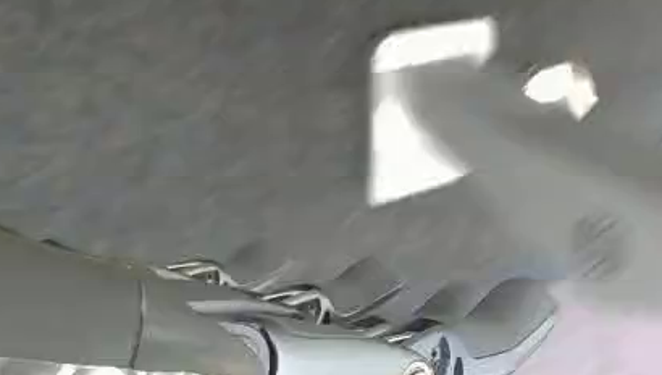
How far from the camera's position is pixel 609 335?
6.723 ft

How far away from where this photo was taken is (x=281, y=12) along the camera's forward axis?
1.137 meters

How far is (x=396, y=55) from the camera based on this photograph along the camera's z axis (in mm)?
1275

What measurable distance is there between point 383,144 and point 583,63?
1.968 feet

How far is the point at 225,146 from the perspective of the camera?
3.851 feet

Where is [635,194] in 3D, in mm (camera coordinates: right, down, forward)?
(396, 9, 901)

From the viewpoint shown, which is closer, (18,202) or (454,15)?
(18,202)

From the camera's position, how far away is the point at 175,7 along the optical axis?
1039 mm

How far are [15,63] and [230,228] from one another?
0.455 metres

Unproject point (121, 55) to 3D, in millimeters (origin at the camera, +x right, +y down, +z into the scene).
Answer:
(-308, -195, 1023)

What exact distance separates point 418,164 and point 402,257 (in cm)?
22.3

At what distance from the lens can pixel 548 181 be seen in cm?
101.9

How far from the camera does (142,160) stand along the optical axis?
110.4cm

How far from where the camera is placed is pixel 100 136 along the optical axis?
3.445ft

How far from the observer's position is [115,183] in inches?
42.93

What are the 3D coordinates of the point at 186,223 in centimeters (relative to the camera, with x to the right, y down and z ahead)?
(-24.2, 5.9, 118.8)

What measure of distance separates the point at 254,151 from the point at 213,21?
0.787 ft

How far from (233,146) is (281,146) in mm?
95

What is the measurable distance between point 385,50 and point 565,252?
483mm

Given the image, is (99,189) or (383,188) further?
(383,188)
